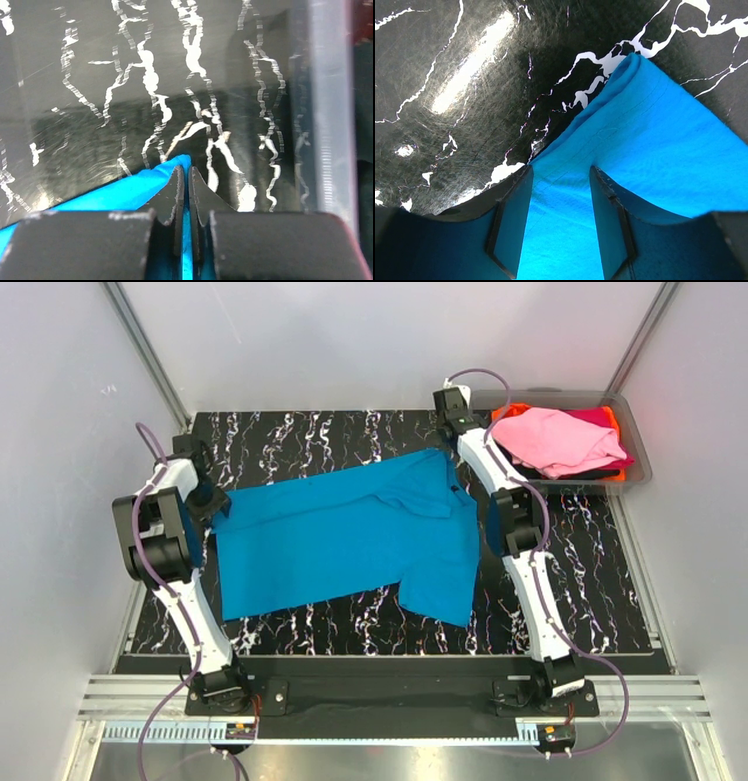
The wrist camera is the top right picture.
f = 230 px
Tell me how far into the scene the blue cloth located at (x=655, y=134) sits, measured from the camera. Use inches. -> 5.5 in, roughly.
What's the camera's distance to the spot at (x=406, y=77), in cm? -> I'd say 12.0 cm.
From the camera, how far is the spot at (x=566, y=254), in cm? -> Depth: 20.8 cm.
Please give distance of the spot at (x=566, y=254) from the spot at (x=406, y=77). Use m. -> Around 0.185 m, point to point.
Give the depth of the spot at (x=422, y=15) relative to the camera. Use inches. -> Somewhere near 4.2 in.
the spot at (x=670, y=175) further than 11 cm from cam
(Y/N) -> Y
